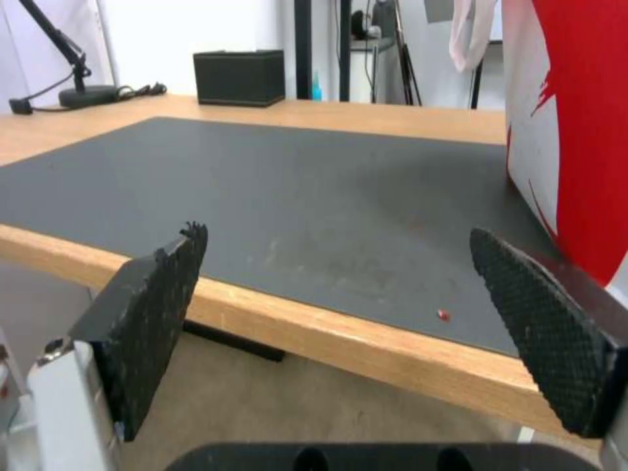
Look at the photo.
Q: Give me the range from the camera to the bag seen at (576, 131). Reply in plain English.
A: The camera sees the bag seen at (576, 131) at a depth of 22.2 cm.
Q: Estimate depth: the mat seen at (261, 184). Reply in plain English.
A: The mat seen at (261, 184) has a depth from the camera of 42.2 cm.
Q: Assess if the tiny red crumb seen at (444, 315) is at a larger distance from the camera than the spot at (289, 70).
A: no
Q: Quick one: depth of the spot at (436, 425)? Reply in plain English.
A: The estimated depth of the spot at (436, 425) from the camera is 104.7 cm.
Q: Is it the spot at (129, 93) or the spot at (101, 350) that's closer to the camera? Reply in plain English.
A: Depth-wise, of the spot at (129, 93) and the spot at (101, 350), the nearer is the spot at (101, 350).
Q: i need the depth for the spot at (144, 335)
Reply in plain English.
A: From the look of it, the spot at (144, 335) is 8.4 cm from the camera.
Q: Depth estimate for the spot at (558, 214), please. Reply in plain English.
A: The distance from the camera to the spot at (558, 214) is 25.6 cm.
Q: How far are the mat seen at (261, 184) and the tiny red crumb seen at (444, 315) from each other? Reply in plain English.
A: The 3D distance between the mat seen at (261, 184) and the tiny red crumb seen at (444, 315) comes to 26.5 cm.
